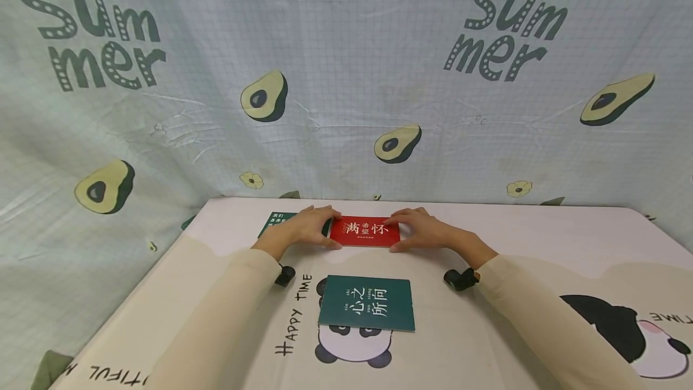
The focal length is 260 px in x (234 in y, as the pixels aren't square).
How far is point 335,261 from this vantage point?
479mm

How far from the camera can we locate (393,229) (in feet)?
1.772

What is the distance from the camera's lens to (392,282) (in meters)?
0.443

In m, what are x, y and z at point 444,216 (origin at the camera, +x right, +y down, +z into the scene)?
(0.793, 0.192, 2.162)

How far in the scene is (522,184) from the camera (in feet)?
1.880

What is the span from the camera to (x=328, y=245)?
1.606 ft

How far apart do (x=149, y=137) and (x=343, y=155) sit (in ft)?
1.146

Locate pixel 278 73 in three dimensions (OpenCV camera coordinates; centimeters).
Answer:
(-12.6, -23.7, 45.6)

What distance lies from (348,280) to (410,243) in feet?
0.434

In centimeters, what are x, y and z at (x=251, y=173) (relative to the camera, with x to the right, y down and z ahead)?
(-22.4, -5.6, 59.4)

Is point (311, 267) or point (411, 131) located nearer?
point (311, 267)

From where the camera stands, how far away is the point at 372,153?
1.823 ft

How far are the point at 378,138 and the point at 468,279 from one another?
13.01 inches

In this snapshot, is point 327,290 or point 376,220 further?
point 376,220

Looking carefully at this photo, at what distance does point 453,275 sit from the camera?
426 millimetres

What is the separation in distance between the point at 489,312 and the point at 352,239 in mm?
264

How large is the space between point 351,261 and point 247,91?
0.390 metres

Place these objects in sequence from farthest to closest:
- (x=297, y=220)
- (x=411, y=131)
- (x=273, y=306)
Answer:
(x=411, y=131) → (x=297, y=220) → (x=273, y=306)

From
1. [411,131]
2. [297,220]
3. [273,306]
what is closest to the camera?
[273,306]

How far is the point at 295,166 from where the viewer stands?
1.872 feet

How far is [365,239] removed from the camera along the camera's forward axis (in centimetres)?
52.6

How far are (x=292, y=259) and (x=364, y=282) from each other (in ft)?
0.465

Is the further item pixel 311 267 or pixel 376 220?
pixel 376 220
